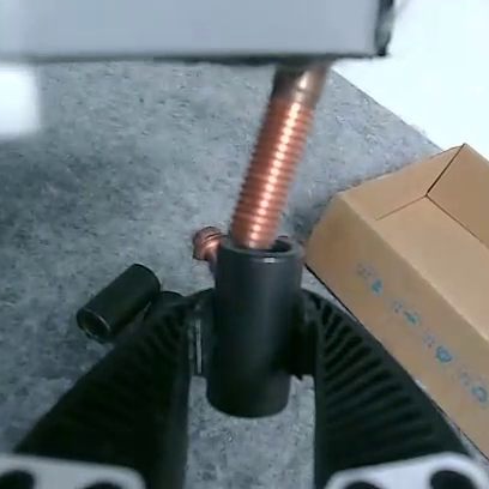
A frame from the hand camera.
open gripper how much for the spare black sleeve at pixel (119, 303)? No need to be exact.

around 2 cm

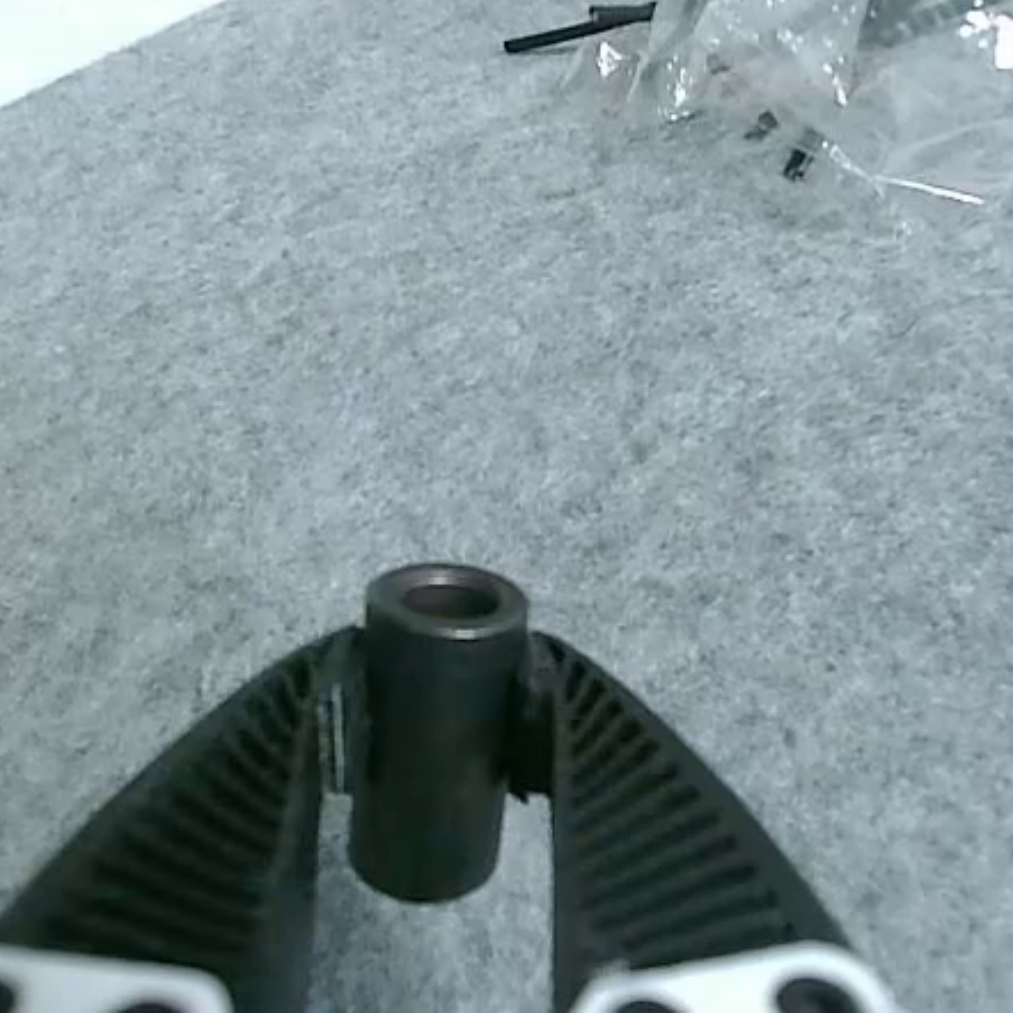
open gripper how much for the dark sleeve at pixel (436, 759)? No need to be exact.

around 2 cm

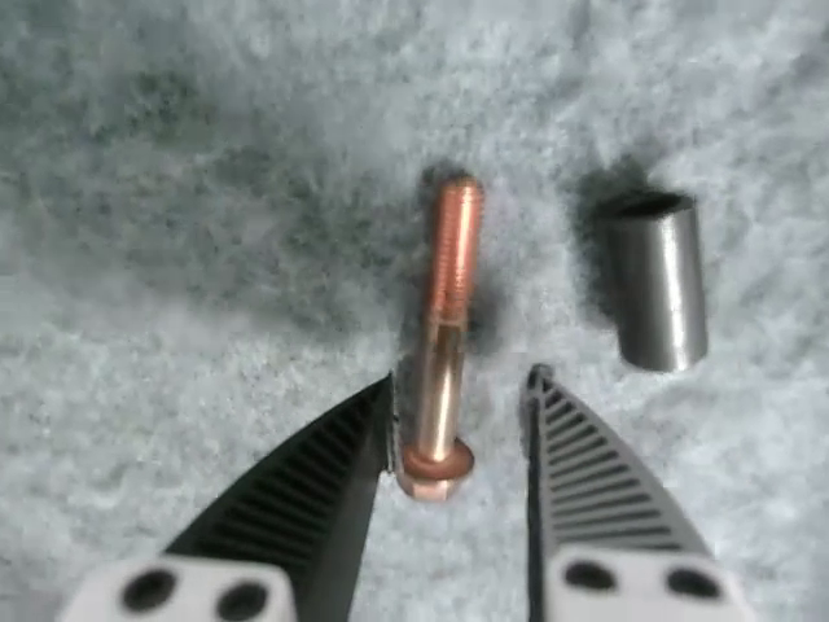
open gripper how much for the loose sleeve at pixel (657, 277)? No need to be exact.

around 2 cm

